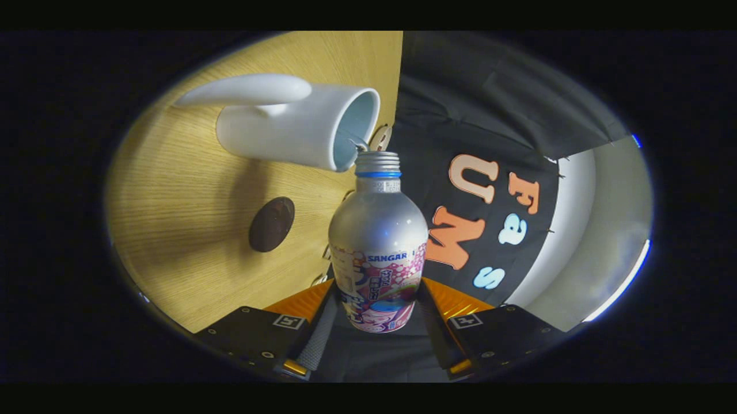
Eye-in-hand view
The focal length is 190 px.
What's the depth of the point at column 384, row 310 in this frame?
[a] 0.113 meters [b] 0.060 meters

a

